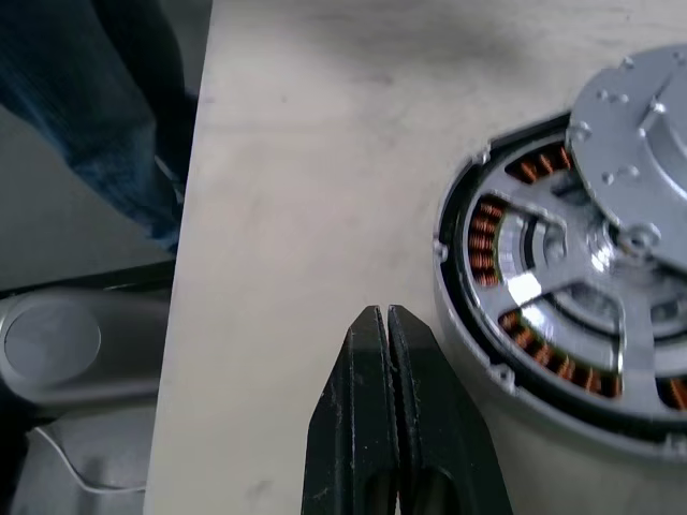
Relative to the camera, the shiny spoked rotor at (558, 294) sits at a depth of 10.2 centimeters.
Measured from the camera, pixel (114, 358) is 31.2 centimeters away.
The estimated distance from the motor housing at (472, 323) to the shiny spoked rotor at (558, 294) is 2.1 centimeters.
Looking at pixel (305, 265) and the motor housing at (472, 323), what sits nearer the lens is the motor housing at (472, 323).
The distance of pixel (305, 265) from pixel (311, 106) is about 8.5 centimeters.
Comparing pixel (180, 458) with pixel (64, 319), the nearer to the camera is pixel (180, 458).
